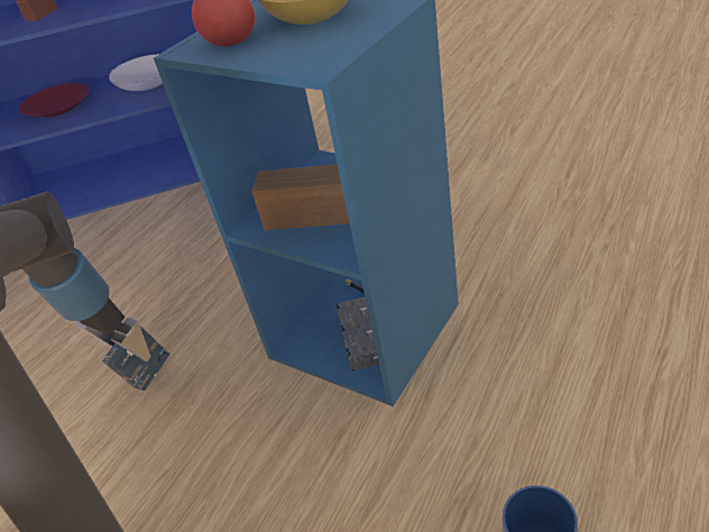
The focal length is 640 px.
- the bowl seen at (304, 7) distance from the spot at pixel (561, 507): 651 millimeters
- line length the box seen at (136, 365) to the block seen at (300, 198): 404 millimeters
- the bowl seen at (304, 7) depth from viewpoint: 725 millimeters
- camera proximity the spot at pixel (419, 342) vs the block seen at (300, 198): the block seen at (300, 198)
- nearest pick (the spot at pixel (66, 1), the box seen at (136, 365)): the box seen at (136, 365)
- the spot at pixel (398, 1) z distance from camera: 782 millimeters
